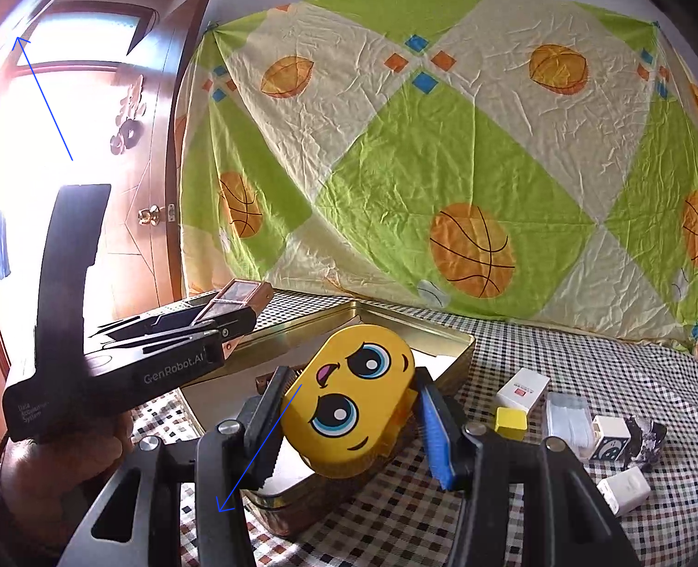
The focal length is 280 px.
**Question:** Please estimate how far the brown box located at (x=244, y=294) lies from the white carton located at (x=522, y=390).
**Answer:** roughly 28 centimetres

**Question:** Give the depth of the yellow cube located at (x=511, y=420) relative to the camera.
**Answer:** roughly 20 centimetres

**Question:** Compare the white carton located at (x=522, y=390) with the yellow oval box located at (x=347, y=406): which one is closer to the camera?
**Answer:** the yellow oval box

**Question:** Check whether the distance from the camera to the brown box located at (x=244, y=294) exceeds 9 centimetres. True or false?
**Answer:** true

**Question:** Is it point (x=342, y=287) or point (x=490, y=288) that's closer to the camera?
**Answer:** point (x=490, y=288)

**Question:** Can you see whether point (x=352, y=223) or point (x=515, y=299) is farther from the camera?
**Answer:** point (x=352, y=223)

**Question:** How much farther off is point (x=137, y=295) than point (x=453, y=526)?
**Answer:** roughly 76 centimetres

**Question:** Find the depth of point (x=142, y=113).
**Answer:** roughly 68 centimetres

